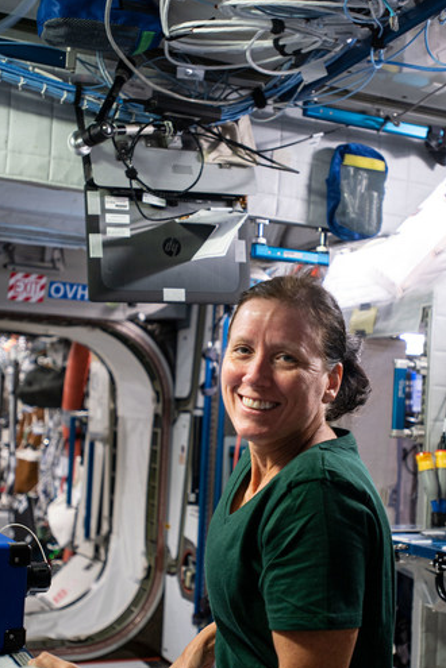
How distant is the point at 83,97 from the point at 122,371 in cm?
376

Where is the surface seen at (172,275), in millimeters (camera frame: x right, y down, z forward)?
(-225, -257, 3662)

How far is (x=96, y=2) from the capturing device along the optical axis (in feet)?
10.4

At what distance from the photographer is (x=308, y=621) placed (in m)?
1.56

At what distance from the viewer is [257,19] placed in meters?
3.04

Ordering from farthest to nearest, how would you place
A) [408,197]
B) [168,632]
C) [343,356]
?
1. [168,632]
2. [408,197]
3. [343,356]

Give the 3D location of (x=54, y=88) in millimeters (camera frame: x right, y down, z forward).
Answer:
(-693, -1010, 3457)

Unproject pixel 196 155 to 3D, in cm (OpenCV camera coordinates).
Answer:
(-12, -80, 373)

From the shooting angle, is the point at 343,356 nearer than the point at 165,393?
Yes

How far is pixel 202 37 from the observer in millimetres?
3254

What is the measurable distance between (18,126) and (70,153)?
0.24 metres

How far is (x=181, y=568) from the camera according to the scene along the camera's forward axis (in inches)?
244

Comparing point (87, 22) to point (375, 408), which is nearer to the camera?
point (87, 22)

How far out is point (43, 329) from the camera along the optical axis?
6.40m

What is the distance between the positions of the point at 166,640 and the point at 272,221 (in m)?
3.74

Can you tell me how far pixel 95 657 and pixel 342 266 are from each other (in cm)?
361

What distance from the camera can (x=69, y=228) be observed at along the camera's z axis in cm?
500

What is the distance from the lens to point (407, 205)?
4.63 metres

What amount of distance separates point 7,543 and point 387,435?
10.8ft

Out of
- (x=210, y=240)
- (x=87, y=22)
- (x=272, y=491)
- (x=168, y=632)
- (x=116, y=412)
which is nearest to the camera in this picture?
(x=272, y=491)

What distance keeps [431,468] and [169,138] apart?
6.85 feet

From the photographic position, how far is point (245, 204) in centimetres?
395

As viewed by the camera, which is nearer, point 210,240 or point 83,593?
point 210,240
